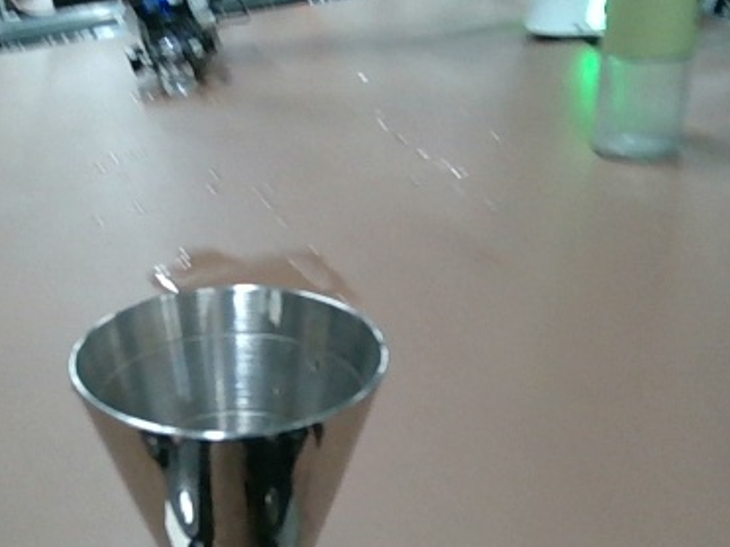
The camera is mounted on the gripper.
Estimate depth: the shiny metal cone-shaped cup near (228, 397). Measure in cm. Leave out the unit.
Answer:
12.3
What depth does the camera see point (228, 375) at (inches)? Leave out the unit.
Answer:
4.9
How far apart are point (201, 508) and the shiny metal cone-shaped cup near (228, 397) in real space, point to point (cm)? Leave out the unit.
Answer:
2.7
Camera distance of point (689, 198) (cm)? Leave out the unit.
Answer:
60.2
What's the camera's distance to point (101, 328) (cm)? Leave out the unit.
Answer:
11.3
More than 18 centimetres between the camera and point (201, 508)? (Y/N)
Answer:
N
